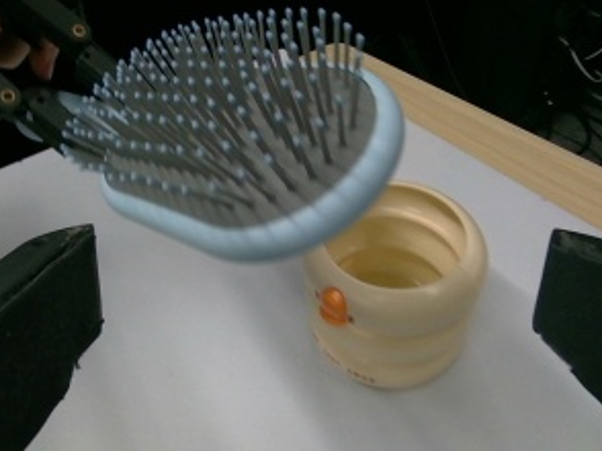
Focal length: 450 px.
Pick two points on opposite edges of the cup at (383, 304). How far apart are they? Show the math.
Physical size ~ 11.7 cm
Edge pixels: (326, 353), (476, 226)
Apparent size = sqrt((476 - 326)**2 + (353 - 226)**2) = 197 px
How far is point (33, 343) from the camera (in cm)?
6.7
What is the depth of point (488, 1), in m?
1.24
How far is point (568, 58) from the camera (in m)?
1.31
